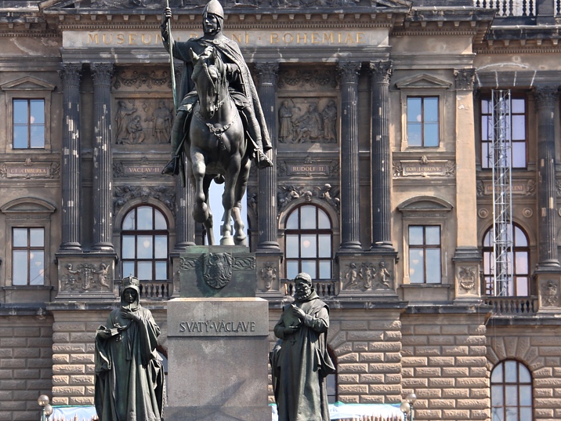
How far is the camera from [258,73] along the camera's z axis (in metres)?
64.2

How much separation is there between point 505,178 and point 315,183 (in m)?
8.00

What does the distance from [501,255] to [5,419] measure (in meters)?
19.0

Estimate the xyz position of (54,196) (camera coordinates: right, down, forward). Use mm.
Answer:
(-8031, -502, 64599)

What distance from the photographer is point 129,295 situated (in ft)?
84.7

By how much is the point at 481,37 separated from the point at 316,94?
6606 millimetres

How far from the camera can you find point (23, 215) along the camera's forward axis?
64.4 m

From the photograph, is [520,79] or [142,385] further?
[520,79]

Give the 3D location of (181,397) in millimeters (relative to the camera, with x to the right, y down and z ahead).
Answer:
(-1387, 2611, 25493)

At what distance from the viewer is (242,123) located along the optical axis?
27140 millimetres

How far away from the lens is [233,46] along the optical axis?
89.3ft

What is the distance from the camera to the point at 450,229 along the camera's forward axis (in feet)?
212

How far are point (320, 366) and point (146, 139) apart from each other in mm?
39619

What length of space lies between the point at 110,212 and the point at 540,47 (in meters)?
17.3

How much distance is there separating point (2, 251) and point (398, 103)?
15.0 metres

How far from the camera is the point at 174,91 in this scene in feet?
90.4

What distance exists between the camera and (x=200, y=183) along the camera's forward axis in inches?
1053

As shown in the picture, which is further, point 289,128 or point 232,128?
point 289,128

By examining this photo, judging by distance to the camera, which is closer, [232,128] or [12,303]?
[232,128]

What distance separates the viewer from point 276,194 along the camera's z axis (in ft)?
210

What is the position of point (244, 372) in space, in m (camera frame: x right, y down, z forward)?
(-0.50, 2.27, 25.60)
